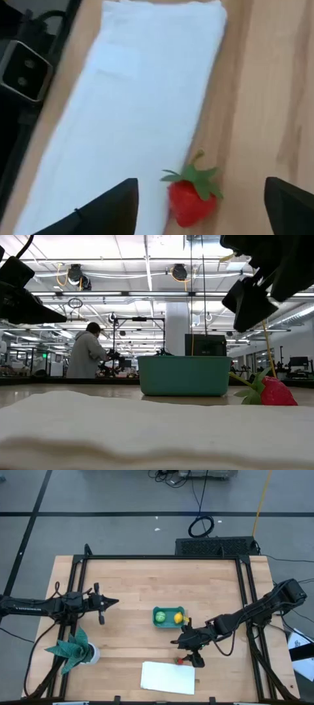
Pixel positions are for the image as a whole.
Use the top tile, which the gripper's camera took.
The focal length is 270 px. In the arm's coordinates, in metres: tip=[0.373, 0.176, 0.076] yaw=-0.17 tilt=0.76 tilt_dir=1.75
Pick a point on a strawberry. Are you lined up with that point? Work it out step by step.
Strawberry: pixel (191, 196)
Where the gripper would land if it went straight down: (227, 208)
Offset right in the image ≈ -0.018 m
Offset up in the image ≈ 0.006 m
Image right, in the arm's axes = (cos(yaw), sin(yaw)) = (cos(-0.17), sin(-0.17)) = (0.986, -0.169)
Image up, in the arm's axes = (-sin(yaw), cos(yaw)) = (0.169, 0.986)
Move = offset right · image right + offset up · image up = -0.018 · (0.986, -0.169) + 0.006 · (0.169, 0.986) = (-0.017, 0.009) m
New position = tip + move = (0.373, 0.176) + (-0.017, 0.009) = (0.356, 0.185) m
Distance to move = √((-0.017)² + 0.009²) = 0.019 m
Lined up (within 0.02 m)? 0.019 < 0.02, so yes
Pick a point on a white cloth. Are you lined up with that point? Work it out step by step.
White cloth: pixel (127, 101)
Where the gripper would land if it went straight down: (227, 208)
Offset right in the image ≈ -0.077 m
Offset up in the image ≈ 0.089 m
Image right, in the arm's axes = (cos(yaw), sin(yaw)) = (cos(-0.17), sin(-0.17)) = (0.986, -0.169)
Image up, in the arm's axes = (-sin(yaw), cos(yaw)) = (0.169, 0.986)
Move = offset right · image right + offset up · image up = -0.077 · (0.986, -0.169) + 0.089 · (0.169, 0.986) = (-0.061, 0.101) m
New position = tip + move = (0.373, 0.176) + (-0.061, 0.101) = (0.312, 0.277) m
Distance to move = √((-0.061)² + 0.101²) = 0.118 m
Lined up (within 0.02 m)? 0.118 ≥ 0.02, so no
